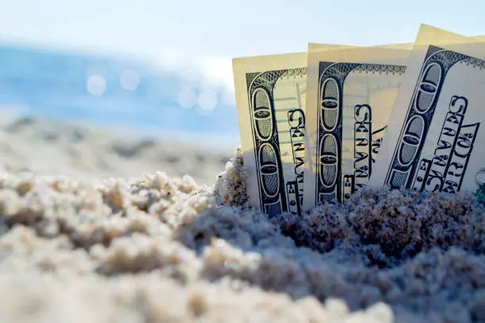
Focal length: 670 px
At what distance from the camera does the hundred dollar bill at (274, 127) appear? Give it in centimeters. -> Roughly 18.2 cm from the viewpoint.
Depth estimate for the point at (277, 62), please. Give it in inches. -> 7.2 in.
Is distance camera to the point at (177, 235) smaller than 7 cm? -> no
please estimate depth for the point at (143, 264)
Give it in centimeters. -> Looks like 11.7 cm.
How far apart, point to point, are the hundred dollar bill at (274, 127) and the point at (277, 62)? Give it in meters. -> Roughly 0.018 m.
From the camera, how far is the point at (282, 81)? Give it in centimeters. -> About 18.3 cm.
